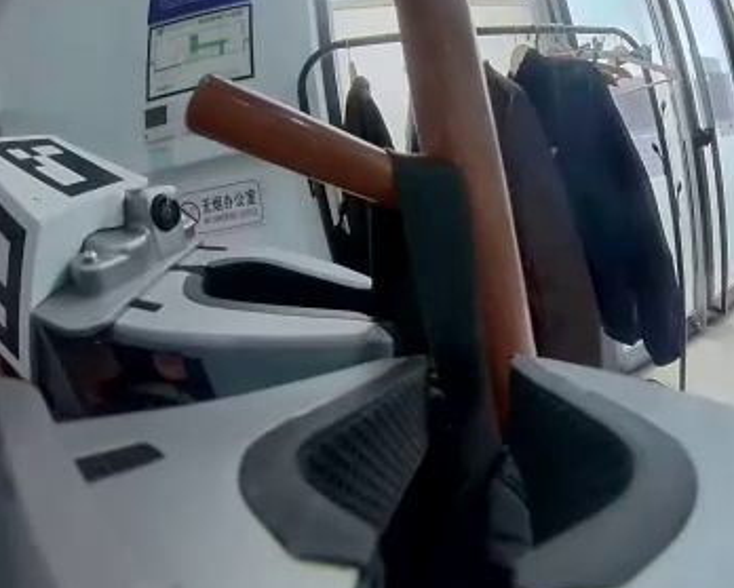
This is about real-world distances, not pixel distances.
How far does the spot at column 703, row 11 sit from the spot at column 543, row 142?
=> They're about 218.5 centimetres apart.
Which is nearer to the camera, would you say: the spot at column 724, row 336 or the spot at column 260, row 45?
=> It's the spot at column 260, row 45.
Depth-wise, which is further back, the spot at column 543, row 142 or the spot at column 703, row 11?
=> It would be the spot at column 703, row 11.
Is the spot at column 509, row 22 more remote from the camera than the spot at column 686, row 186? Yes or no?
=> no
Give me the depth of the spot at column 361, row 32.
=> About 92.2 centimetres.
Work out how far the spot at column 686, row 186 is from the spot at column 509, row 22.
=> approx 126.5 centimetres
